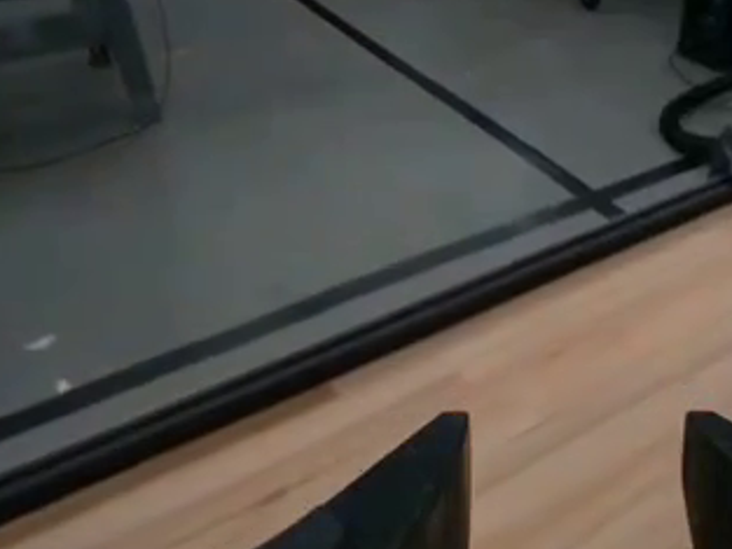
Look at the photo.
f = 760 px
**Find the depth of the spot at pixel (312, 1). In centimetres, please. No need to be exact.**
380

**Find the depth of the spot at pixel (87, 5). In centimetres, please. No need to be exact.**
273

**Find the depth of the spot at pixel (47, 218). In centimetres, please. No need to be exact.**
235

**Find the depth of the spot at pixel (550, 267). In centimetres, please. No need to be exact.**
57

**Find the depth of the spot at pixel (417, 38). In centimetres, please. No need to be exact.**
338

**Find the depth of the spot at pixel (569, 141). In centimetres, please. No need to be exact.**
258

